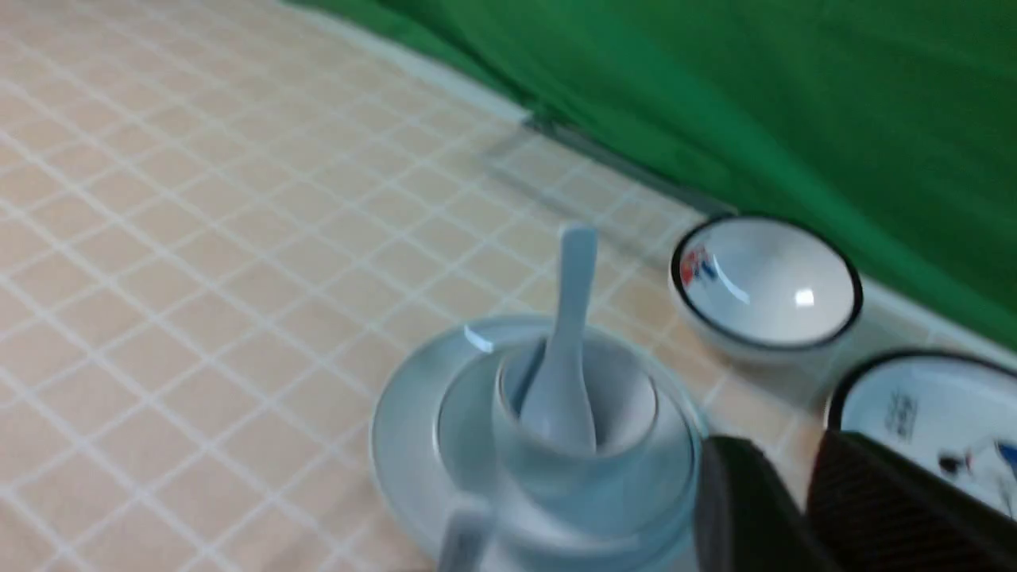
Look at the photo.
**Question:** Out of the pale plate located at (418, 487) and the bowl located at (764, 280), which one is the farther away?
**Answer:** The bowl.

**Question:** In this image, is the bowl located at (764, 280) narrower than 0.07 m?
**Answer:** No.

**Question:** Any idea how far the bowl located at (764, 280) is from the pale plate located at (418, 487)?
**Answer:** Approx. 0.259 m.

